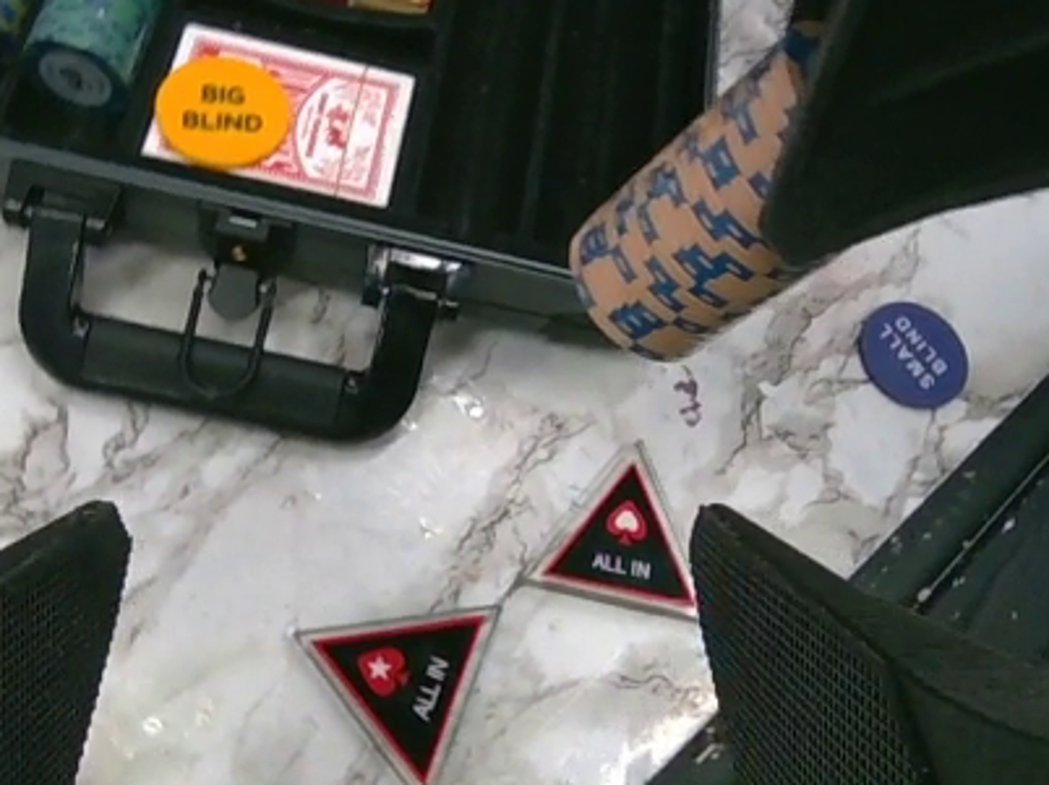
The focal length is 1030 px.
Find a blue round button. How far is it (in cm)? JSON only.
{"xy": [917, 361], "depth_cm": 42.2}
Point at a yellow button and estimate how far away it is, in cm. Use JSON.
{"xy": [220, 105], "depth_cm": 37.6}
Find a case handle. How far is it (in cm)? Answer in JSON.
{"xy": [186, 371], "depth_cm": 33.9}
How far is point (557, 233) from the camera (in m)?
0.400
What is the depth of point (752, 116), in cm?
18.6
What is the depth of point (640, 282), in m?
0.214
